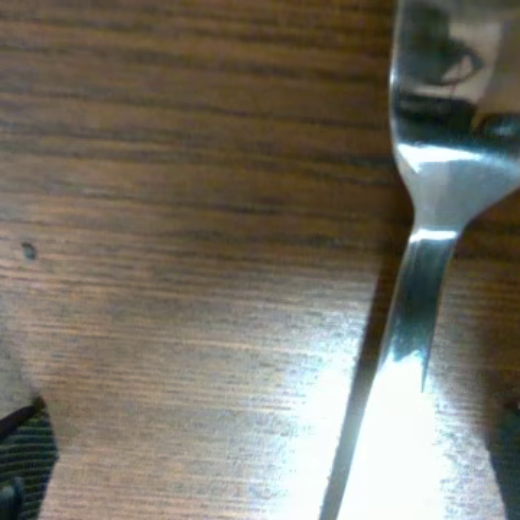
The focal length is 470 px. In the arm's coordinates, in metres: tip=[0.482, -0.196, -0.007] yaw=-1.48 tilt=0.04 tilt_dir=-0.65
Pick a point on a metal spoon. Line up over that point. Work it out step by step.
Metal spoon: at (501, 62)
Spot straight below the gripper: (267, 425)
Gap right in the image: about 0.033 m
Gap up in the image: about 0.069 m
Image right, in the arm's axes = (cos(yaw), sin(yaw)) = (cos(-1.48), sin(-1.48)) = (0.091, -0.996)
Image up, in the arm's axes = (-sin(yaw), cos(yaw)) = (0.996, 0.091)
Move = gap right * image right + gap up * image up = 0.033 * (0.091, -0.996) + 0.069 * (0.996, 0.091) = (0.072, -0.027) m
Target = tip + move = (0.482, -0.196) + (0.072, -0.027) = (0.554, -0.223) m
Length of the move = sqrt(0.072^2 + (-0.027)^2) = 0.077 m
Lined up before moving (within 0.02 m)? 0.077 >= 0.02, so no
